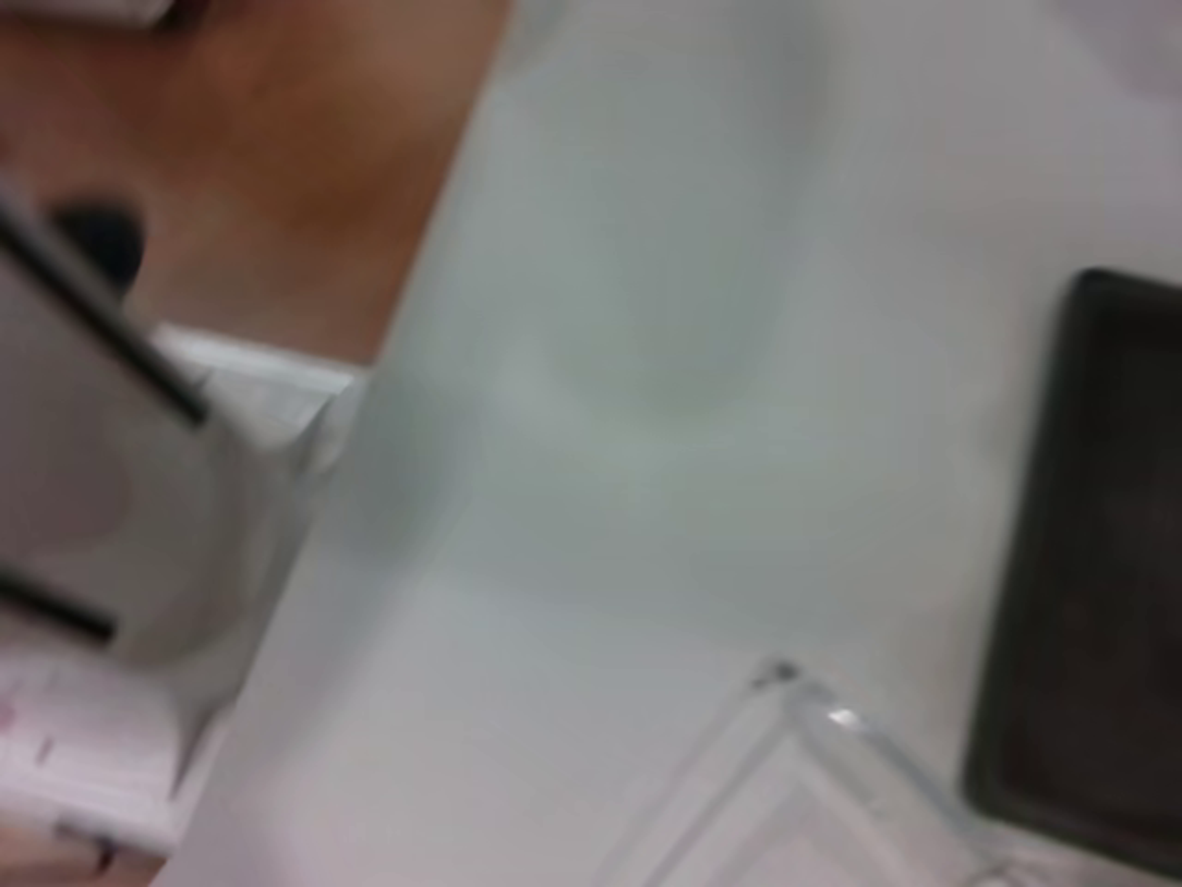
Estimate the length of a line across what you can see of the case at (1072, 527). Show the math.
Physical size ≈ 15.3 cm
Edges: (1072, 285), (1072, 843)
Size in the image = 843 − 285 = 558 px
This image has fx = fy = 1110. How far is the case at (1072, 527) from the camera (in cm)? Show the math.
Depth = focal length × physical size ÷ size in the image = 1110 × 15.3 ÷ 558 = 30.4 cm
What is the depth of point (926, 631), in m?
0.299
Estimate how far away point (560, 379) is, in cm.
32.6
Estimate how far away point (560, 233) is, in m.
0.341
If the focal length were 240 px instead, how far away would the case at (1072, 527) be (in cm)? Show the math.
Depth = focal length × physical size ÷ size in the image = 240 × 15.3 ÷ 558 = 6.6 cm
